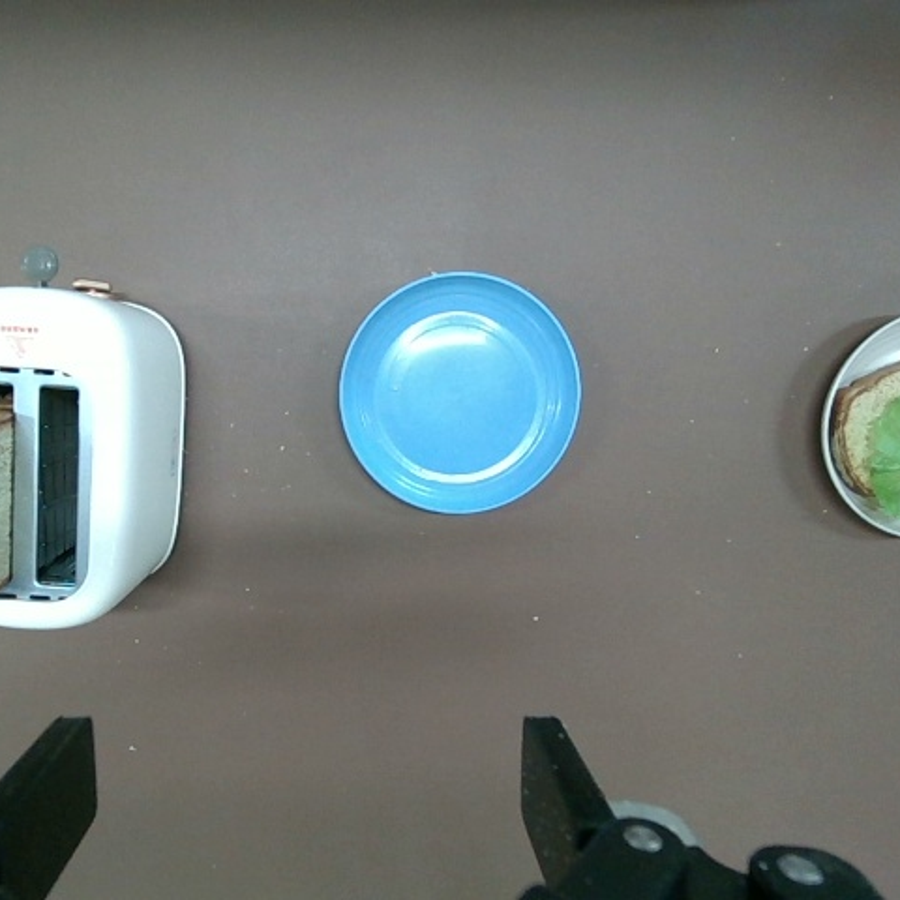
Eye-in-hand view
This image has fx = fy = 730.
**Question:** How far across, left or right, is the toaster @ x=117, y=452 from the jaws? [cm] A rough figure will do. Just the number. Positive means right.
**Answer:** -14

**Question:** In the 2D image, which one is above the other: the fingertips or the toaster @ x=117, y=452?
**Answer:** the toaster @ x=117, y=452

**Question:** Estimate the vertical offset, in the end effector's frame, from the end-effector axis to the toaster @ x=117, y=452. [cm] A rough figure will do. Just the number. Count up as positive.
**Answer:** +4

